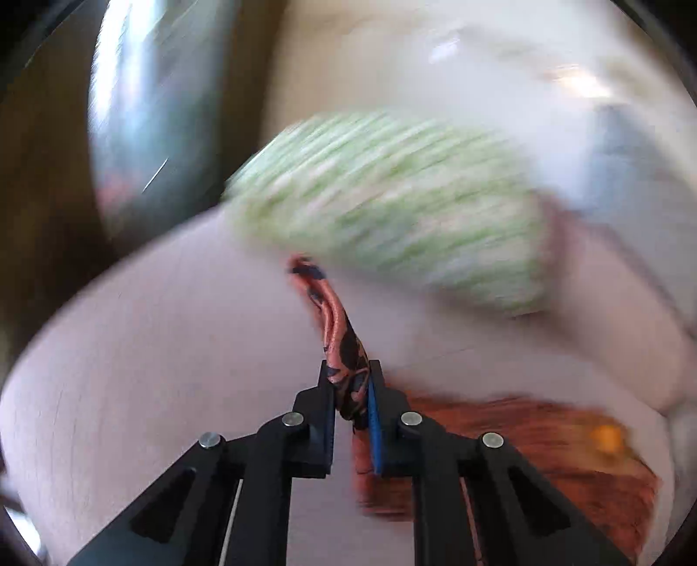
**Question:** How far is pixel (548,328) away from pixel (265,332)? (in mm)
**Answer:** About 476 mm.

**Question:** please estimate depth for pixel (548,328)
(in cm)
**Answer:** It's about 39.9 cm away.

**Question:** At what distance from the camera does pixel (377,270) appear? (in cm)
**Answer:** Depth: 37.6 cm.

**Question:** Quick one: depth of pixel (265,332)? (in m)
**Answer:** Around 0.272 m.

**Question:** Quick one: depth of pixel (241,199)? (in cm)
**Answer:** That's 35.4 cm.

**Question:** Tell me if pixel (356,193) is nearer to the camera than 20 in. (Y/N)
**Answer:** Y

